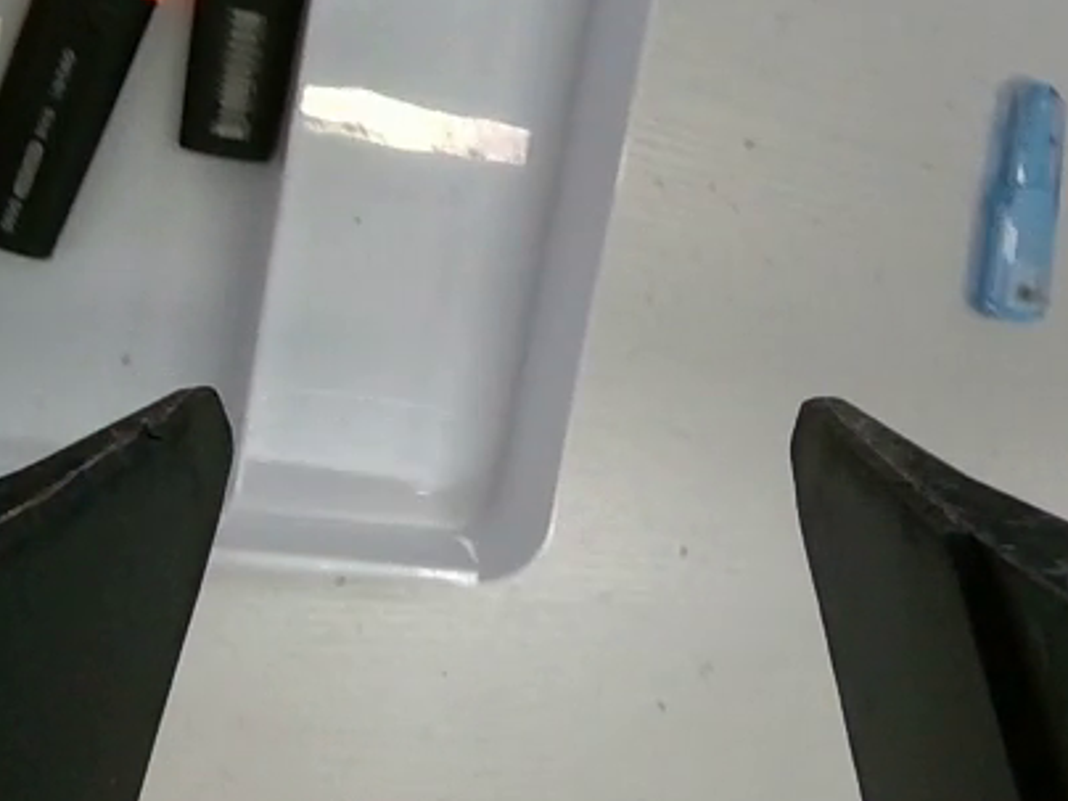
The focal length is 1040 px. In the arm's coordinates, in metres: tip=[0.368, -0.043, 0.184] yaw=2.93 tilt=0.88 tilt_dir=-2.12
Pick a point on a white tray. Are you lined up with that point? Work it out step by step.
White tray: pixel (379, 305)
Spot straight below the gripper: (320, 322)
Offset right in the image ~ 0.016 m
Offset up in the image ~ 0.005 m
Image right, in the arm's axes = (cos(yaw), sin(yaw)) = (cos(2.93), sin(2.93)) = (-0.978, 0.210)
Image up, in the arm's axes = (-sin(yaw), cos(yaw)) = (-0.210, -0.978)
Move = offset right * image right + offset up * image up = 0.016 * (-0.978, 0.210) + 0.005 * (-0.210, -0.978) = (-0.017, -0.002) m
Target = tip + move = (0.368, -0.043) + (-0.017, -0.002) = (0.351, -0.045) m
Distance to move = sqrt((-0.017)**2 + (-0.002)**2) = 0.017 m
Lined up (within 0.02 m)? 0.017 < 0.02, so yes
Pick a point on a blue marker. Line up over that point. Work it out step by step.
Blue marker: pixel (1024, 196)
Spot straight below the gripper: (320, 322)
Offset right in the image ~ 0.242 m
Offset up in the image ~ 0.040 m
Image right, in the arm's axes = (cos(yaw), sin(yaw)) = (cos(2.93), sin(2.93)) = (-0.978, 0.210)
Image up, in the arm's axes = (-sin(yaw), cos(yaw)) = (-0.210, -0.978)
Move = offset right * image right + offset up * image up = 0.242 * (-0.978, 0.210) + 0.040 * (-0.210, -0.978) = (-0.245, 0.012) m
Target = tip + move = (0.368, -0.043) + (-0.245, 0.012) = (0.123, -0.031) m
Distance to move = sqrt((-0.245)**2 + 0.012**2) = 0.245 m
Already lined up (within 0.02 m)? 0.245 >= 0.02, so no
